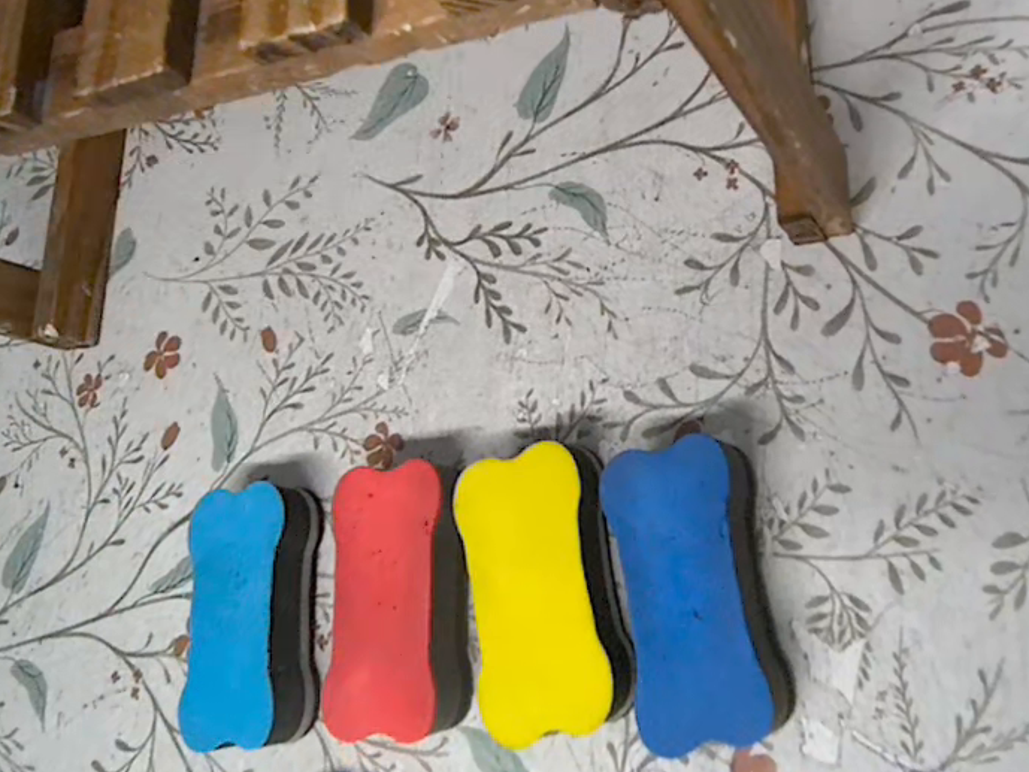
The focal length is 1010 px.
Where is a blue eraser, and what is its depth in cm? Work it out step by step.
Position in the image: (674, 499)
Endpoints: (627, 604), (763, 583)
Span in pixels = sqrt((763 - 627)**2 + (604 - 583)**2) = 138 px
Physical span ~ 3.5 cm
Distance from the camera = focal length * physical span / span in pixels = 1010 * 3.5 / 138 = 25.6 cm
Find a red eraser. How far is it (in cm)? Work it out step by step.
Position in the image: (396, 692)
Endpoints: (333, 601), (466, 601)
Span in pixels = 466 - 333 = 133 px
Physical span ~ 3.9 cm
Distance from the camera = focal length * physical span / span in pixels = 1010 * 3.9 / 133 = 29.6 cm
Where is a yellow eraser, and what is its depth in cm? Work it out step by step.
Position in the image: (524, 505)
Endpoints: (473, 605), (611, 579)
Span in pixels = sqrt((611 - 473)**2 + (605 - 579)**2) = 140 px
Physical span ~ 3.9 cm
Distance from the camera = focal length * physical span / span in pixels = 1010 * 3.9 / 140 = 28.1 cm
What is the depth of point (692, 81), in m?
0.320
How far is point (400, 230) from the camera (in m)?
0.348
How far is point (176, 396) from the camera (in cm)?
36.5
